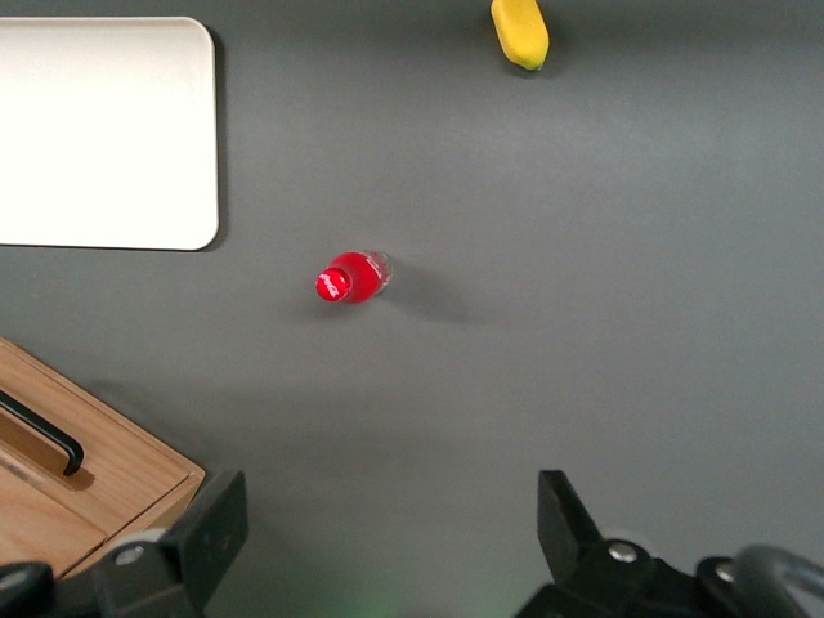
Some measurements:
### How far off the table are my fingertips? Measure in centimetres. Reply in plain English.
I'd estimate 45.8 cm.

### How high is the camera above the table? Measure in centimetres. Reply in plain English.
It's 60.3 cm up.

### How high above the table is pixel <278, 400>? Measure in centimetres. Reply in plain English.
It's 0.0 cm up.

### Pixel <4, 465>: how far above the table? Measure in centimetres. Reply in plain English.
It's 16.6 cm up.

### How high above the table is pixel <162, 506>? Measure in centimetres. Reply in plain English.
Its height is 9.5 cm.

